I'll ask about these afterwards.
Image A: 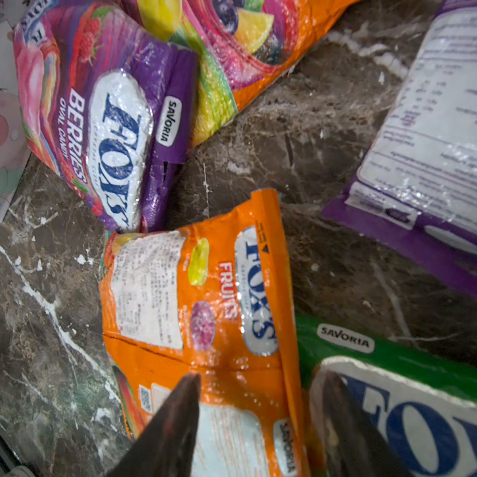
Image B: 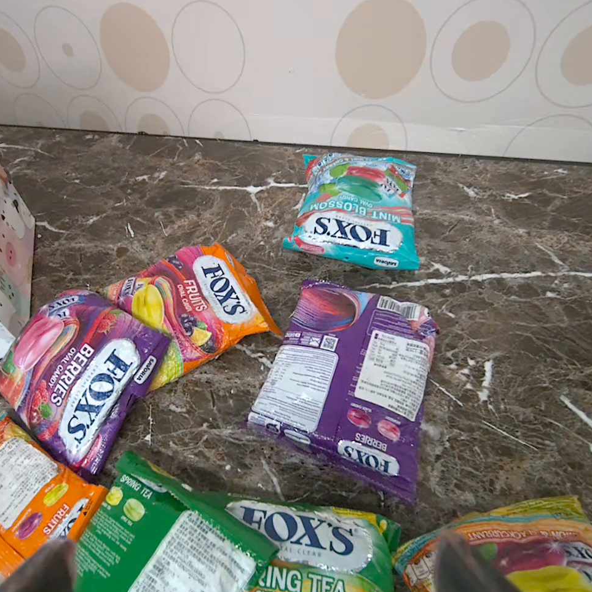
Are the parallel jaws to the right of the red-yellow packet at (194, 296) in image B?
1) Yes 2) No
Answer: 1
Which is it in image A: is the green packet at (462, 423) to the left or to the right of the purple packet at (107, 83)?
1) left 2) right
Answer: 2
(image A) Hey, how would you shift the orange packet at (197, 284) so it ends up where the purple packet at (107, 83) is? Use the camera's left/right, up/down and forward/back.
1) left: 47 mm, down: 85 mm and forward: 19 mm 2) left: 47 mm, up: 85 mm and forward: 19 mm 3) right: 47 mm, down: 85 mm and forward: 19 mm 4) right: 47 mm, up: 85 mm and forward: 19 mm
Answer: 2
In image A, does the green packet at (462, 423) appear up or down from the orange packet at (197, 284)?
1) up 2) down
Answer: 2
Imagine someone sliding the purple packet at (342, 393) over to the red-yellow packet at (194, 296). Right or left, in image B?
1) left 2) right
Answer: 1
